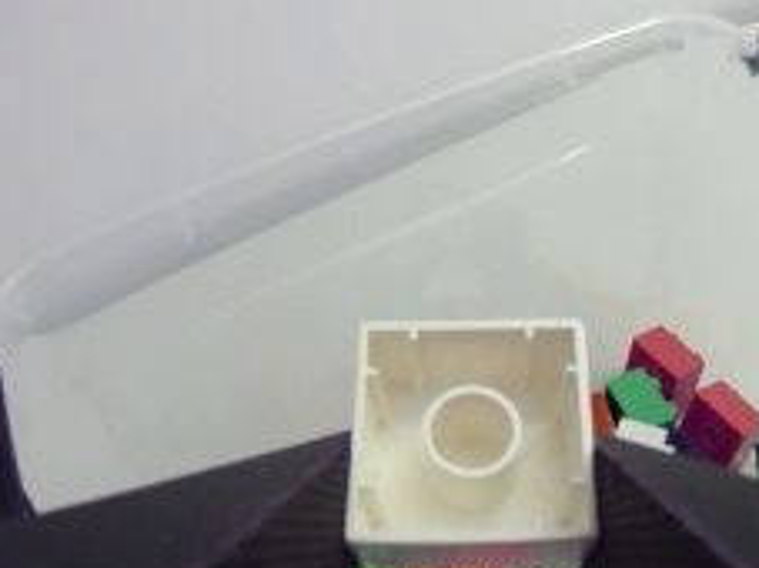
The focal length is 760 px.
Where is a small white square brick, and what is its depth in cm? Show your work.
Pixel: (473, 412)
Endpoints: (471, 322), (471, 546)
Apparent span = 546 - 322 = 224 px
Real span ≈ 2.9 cm
Depth = focal length × real span / apparent span = 760 × 2.9 / 224 = 9.8 cm
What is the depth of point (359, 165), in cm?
23.6
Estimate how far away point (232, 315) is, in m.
0.233
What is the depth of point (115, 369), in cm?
21.5
